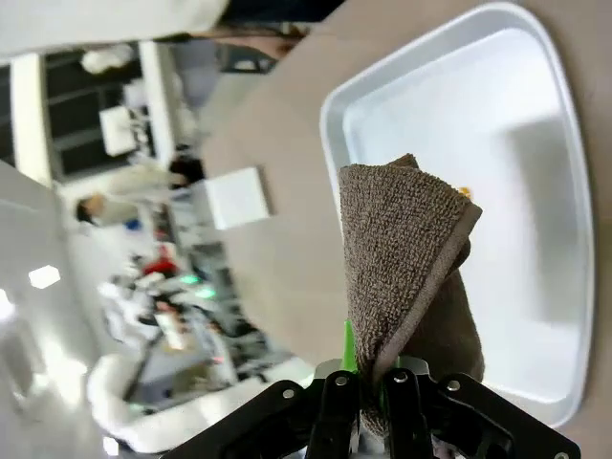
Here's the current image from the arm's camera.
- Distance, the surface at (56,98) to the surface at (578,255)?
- It comes to 6015 millimeters.
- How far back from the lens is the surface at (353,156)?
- Depth: 415 millimeters.
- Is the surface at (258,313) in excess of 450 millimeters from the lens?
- Yes
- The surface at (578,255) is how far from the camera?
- 202 millimeters from the camera.
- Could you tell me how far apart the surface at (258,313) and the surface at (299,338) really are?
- Approximately 266 millimeters.
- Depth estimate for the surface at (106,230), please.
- 5070 millimeters from the camera.
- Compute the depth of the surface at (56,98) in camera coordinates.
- Approximately 4143 millimeters.
